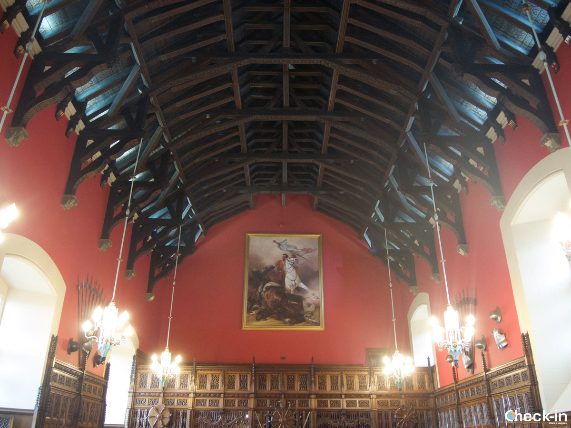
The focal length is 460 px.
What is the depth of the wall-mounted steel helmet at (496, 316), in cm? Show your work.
Edge pixels: (496, 306), (496, 323)
Real size ≈ 28.0 cm
Size in the image = 323 - 306 = 17 px
Depth = focal length · real size / size in the image = 460 · 28.0 / 17 = 757.6 cm
